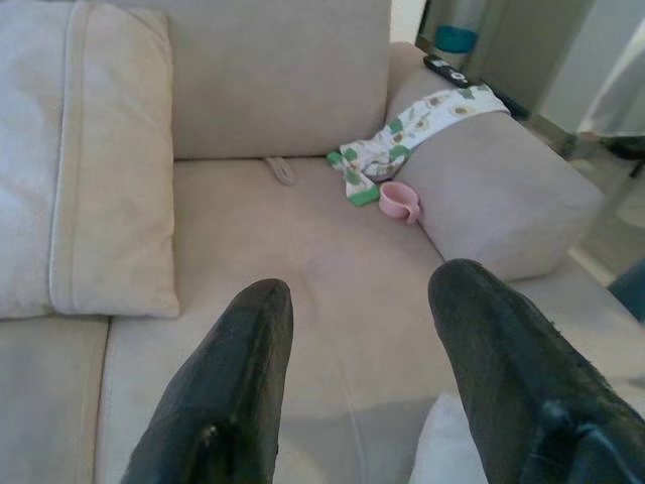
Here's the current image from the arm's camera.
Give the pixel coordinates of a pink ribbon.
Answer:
I can't answer that: there isn't a pink ribbon in the photo.
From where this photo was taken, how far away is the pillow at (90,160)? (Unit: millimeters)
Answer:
542mm
